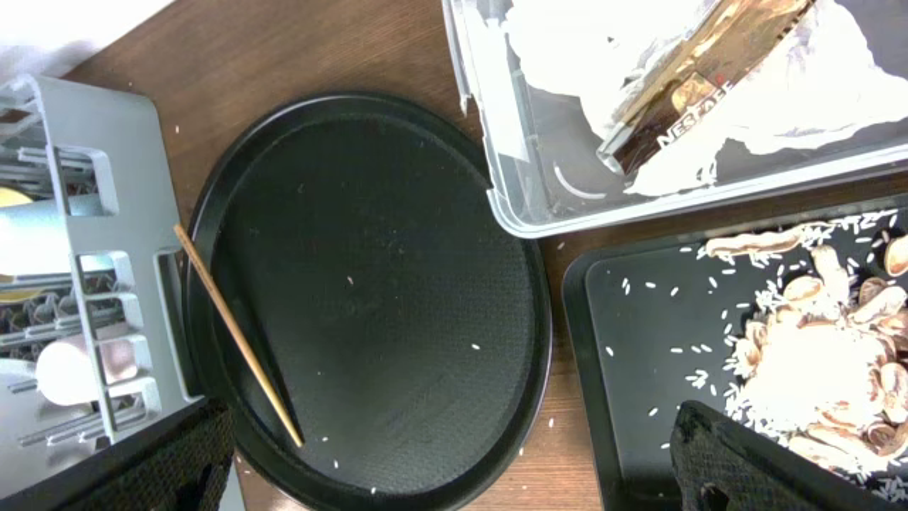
How far are the tips of the gripper jaws from the shallow black tray located at (644, 321)? (in meters)
Roughly 0.245 metres
